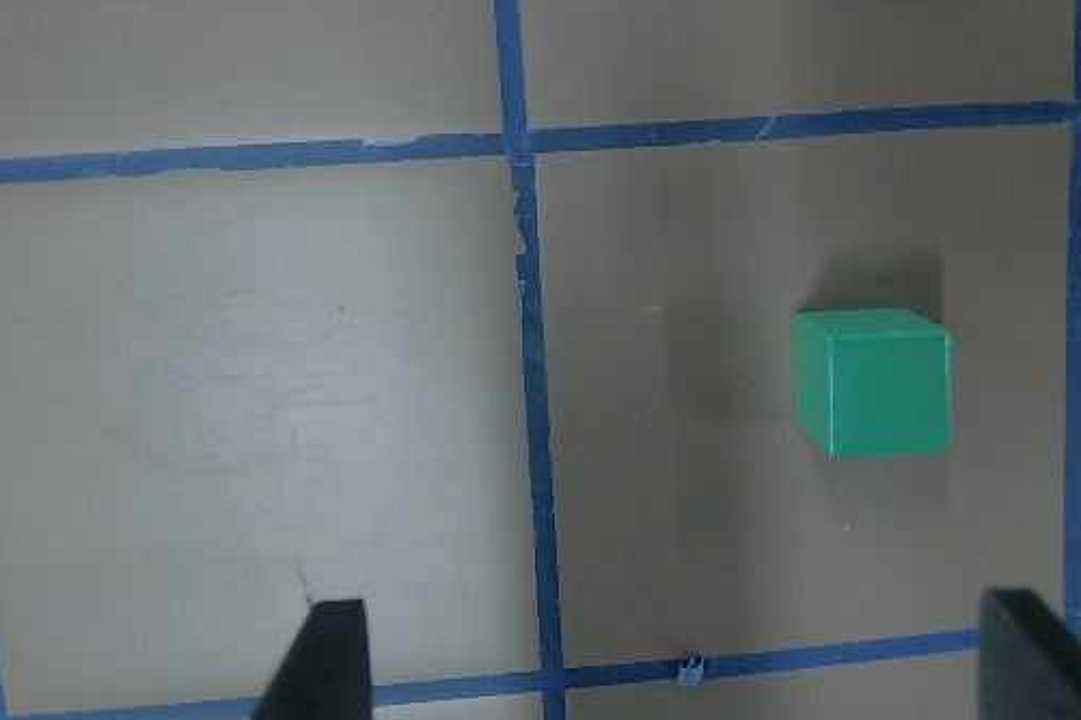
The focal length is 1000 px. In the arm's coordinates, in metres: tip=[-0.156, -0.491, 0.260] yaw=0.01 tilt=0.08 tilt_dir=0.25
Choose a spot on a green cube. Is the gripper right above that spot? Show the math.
Green cube: at (872, 367)
Where the gripper would land: (571, 335)
Error right in the image ≈ 0.113 m
Error up in the image ≈ -0.008 m
Image right, in the arm's axes = (cos(yaw), sin(yaw)) = (cos(0.01), sin(0.01)) = (1.000, 0.010)
Image up, in the arm's axes = (-sin(yaw), cos(yaw)) = (-0.010, 1.000)
Move = error right × image right + error up × image up = 0.113 × (1.000, 0.010) + (-0.008) × (-0.010, 1.000) = (0.113, -0.007) m
Goal = tip + move = (-0.156, -0.491) + (0.113, -0.007) = (-0.043, -0.498) m
Distance to move = √(0.113² + (-0.007)²) = 0.113 m
Lined up (within 0.02 m)? 0.113 ≥ 0.02, so no
